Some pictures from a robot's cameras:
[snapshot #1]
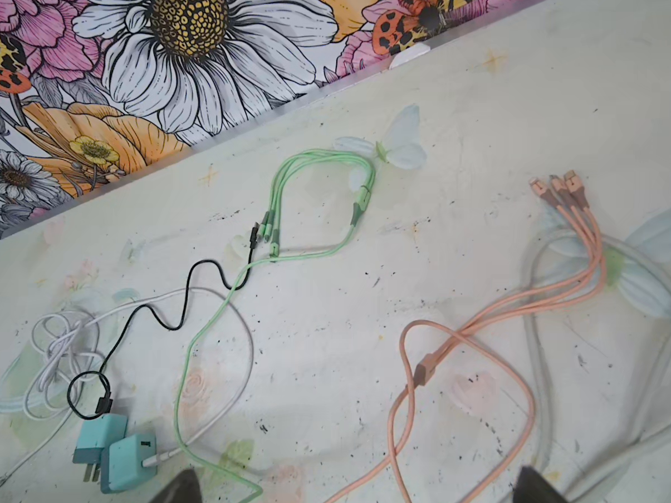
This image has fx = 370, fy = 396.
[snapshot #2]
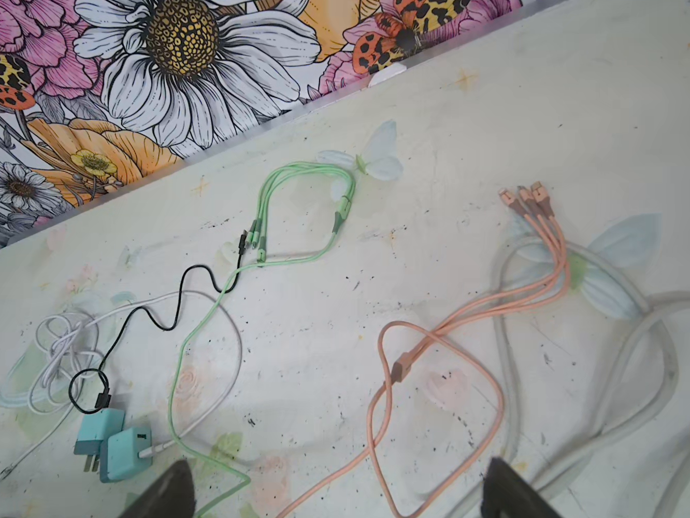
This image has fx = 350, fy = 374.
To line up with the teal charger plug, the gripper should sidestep left.
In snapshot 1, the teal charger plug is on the left.
